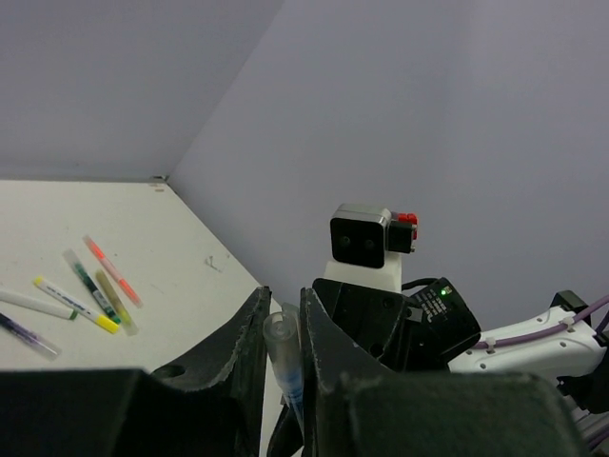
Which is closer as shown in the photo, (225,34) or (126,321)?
(126,321)

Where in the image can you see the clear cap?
[283,341]

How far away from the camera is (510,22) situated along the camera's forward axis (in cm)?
68.7

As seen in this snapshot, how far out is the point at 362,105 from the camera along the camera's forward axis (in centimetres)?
79.8

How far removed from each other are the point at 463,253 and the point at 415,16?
0.491 m

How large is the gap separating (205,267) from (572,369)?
0.628 m

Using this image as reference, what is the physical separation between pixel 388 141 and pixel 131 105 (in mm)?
523

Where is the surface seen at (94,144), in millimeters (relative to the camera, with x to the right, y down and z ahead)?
(-424, -171, 722)

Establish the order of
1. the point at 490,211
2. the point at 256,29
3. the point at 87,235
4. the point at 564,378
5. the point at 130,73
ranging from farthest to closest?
the point at 256,29, the point at 490,211, the point at 130,73, the point at 87,235, the point at 564,378

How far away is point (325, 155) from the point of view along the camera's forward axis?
0.837m

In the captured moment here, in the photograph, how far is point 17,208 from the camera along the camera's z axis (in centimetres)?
55.9

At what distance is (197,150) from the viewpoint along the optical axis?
953 millimetres

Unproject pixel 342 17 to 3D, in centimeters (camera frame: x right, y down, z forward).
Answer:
(6.9, -46.2, 79.6)

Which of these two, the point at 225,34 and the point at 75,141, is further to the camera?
the point at 225,34

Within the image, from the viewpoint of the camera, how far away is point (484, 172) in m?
0.726

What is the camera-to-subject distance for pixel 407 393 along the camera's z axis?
0.108 ft

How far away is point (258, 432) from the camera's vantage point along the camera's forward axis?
0.098 m

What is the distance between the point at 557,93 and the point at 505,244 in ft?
0.951
